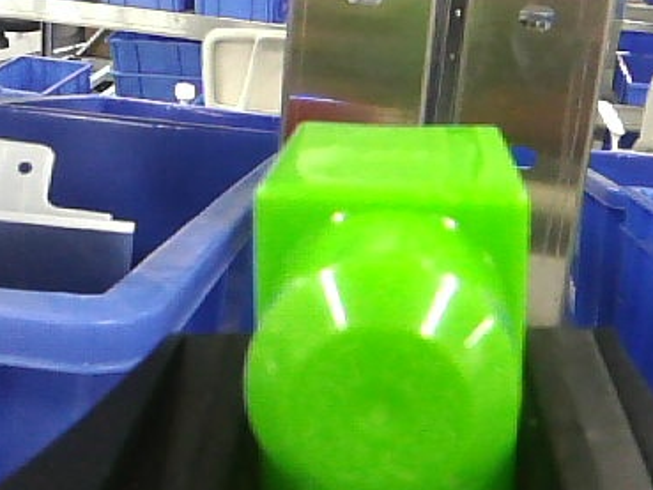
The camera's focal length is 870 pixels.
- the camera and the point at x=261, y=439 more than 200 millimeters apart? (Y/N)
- N.
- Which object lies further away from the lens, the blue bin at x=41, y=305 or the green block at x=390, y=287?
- It would be the blue bin.
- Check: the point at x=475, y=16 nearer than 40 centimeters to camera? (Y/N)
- Y.
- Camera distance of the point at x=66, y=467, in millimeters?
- Estimated at 80 millimeters.
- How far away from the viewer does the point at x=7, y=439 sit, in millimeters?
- The point at x=7, y=439 sits about 225 millimeters away.
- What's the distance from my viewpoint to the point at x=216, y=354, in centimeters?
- I'd estimate 10 centimeters.
